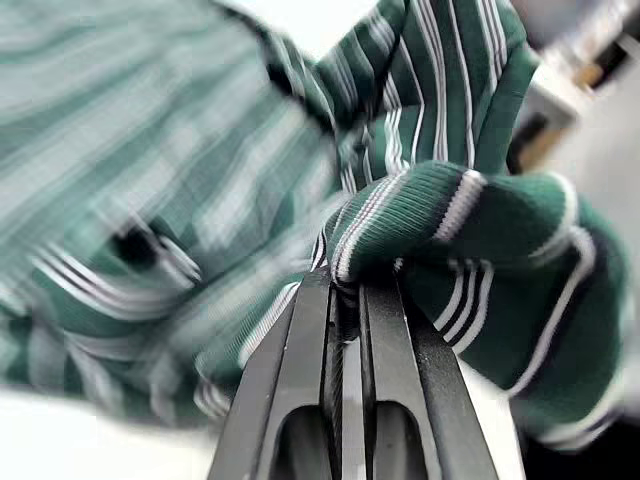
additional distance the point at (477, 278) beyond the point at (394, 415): 0.9 inches
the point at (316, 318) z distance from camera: 2.7 inches
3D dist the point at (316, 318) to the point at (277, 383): 0.6 inches
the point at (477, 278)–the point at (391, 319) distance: 1.1 inches
